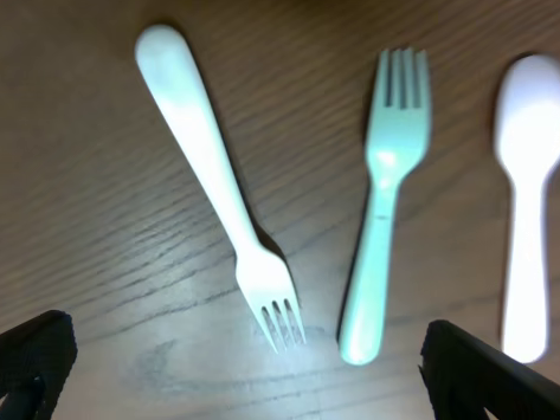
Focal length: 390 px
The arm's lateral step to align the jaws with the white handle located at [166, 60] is 0.033 m to the left.
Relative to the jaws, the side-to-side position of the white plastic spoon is 0.125 m to the right.
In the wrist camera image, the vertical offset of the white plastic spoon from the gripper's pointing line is 0.040 m up.
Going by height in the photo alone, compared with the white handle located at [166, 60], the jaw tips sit lower.
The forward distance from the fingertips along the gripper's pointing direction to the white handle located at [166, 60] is 0.097 m.
